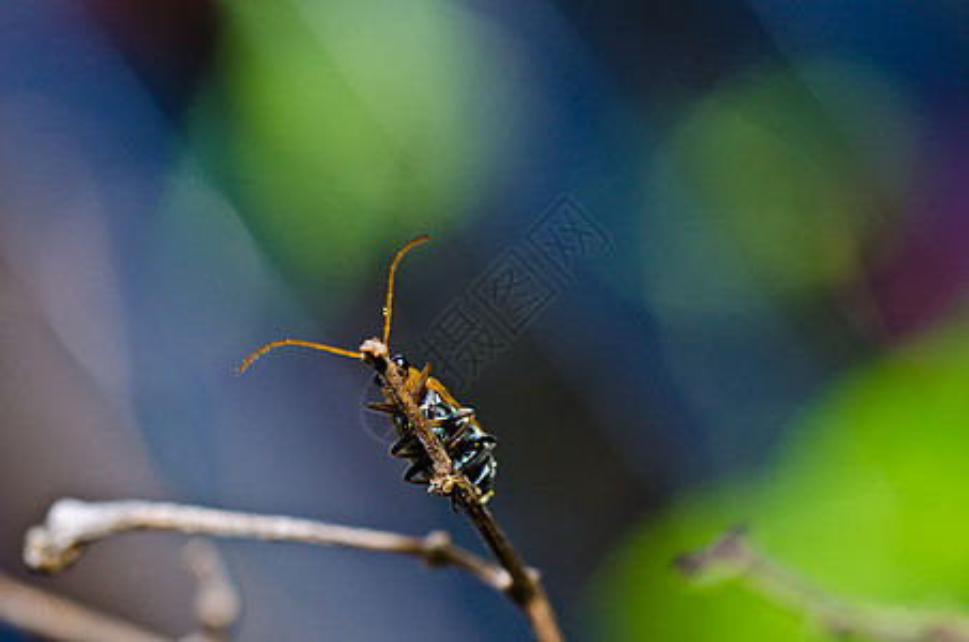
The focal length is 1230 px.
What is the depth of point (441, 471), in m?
0.055
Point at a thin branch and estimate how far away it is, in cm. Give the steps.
Position in the image: (208, 521)
Edge pixels: (33, 529), (508, 576)
Apparent size = √((508 − 33)² + (576 − 529)²) = 477 px
Real size ≈ 2.3 cm
Depth = focal length × real size ÷ apparent size = 1230 × 2.3 ÷ 477 = 5.9 cm
